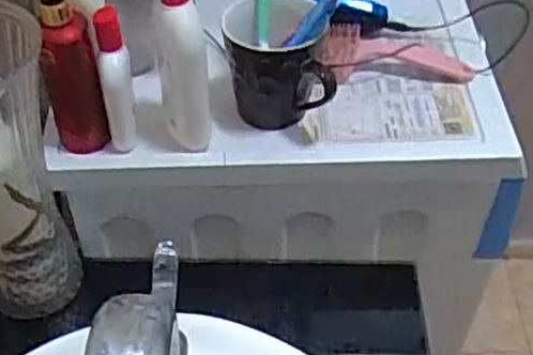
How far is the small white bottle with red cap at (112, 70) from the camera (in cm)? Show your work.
Edges: (105, 5), (126, 153)
Physical span ≈ 13.9 cm
Span in pixels = √((126 − 105)² + (153 − 5)²) = 149 px
Focal length ≈ 730 px
Distance = focal length × physical span / span in pixels = 730 × 13.9 / 149 = 68.1 cm
